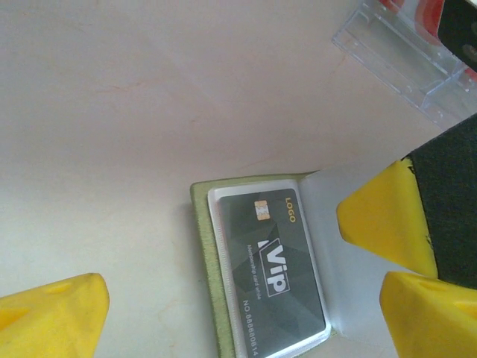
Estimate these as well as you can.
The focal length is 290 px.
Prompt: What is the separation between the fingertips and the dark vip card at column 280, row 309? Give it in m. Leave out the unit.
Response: 0.078

